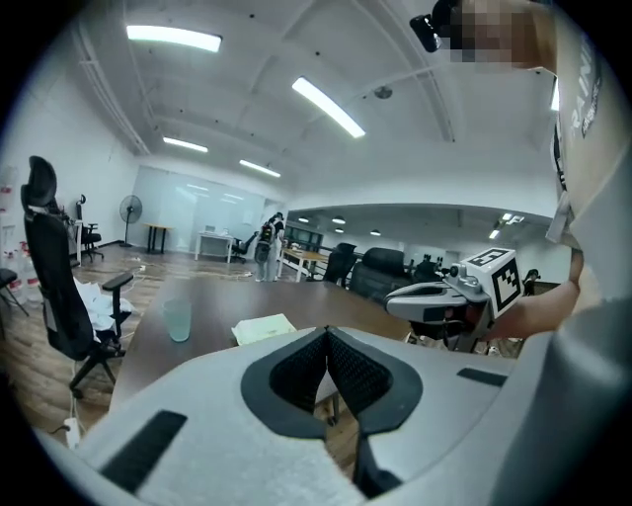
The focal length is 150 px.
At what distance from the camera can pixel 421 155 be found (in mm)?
2268

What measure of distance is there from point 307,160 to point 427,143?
11.687ft

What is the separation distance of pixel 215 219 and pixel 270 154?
277.4 centimetres

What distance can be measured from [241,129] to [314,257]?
4.16 m

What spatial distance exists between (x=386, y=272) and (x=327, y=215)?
193.55 inches

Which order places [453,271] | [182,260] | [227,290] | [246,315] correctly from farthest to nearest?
1. [182,260]
2. [227,290]
3. [246,315]
4. [453,271]

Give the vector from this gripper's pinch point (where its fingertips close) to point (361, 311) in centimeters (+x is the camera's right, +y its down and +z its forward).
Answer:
(23.1, 28.7, 71.0)

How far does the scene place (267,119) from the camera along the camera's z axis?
110.13 inches

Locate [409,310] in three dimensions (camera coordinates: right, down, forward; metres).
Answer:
(0.113, 0.074, 0.168)

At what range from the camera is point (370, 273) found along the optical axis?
3.750 ft

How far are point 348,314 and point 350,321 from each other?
0.264 feet

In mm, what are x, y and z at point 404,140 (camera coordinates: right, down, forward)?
(1771, -2391, 2481)

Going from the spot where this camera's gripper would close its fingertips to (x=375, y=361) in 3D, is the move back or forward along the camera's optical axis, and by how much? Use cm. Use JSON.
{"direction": "back", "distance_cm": 4.9}

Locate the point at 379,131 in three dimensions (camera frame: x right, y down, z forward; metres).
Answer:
(1.262, -2.610, 2.564)

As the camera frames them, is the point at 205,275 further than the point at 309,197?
No

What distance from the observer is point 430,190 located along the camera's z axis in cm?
221.1

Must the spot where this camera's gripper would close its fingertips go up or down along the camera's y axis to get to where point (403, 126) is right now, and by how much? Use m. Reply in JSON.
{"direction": "up", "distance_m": 2.551}

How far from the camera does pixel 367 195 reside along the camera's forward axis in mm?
3225

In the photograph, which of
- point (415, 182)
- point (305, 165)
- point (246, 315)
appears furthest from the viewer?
point (305, 165)

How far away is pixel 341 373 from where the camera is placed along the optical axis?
0.266 feet

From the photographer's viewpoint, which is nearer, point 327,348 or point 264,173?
point 327,348

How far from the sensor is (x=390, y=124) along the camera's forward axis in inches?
88.44

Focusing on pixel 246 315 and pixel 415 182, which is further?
pixel 415 182

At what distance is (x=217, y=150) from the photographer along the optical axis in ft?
12.55

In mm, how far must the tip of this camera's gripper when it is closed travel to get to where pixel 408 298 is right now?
125

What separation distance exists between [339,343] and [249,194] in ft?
19.08

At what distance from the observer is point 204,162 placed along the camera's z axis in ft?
12.09
